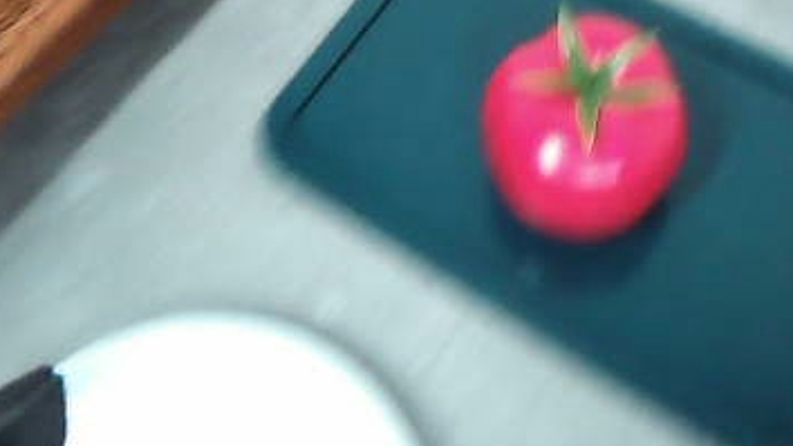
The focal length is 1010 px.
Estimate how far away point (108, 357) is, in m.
0.390
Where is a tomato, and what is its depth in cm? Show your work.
Pixel: (585, 113)
Endpoints: (508, 202), (660, 50)
Size in the image = √((660 - 508)² + (202 - 50)²) = 215 px
Real size ≈ 8.0 cm
Distance = focal length × real size / size in the image = 1010 × 8.0 / 215 = 37.6 cm
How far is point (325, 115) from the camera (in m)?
0.441
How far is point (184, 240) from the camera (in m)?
0.425
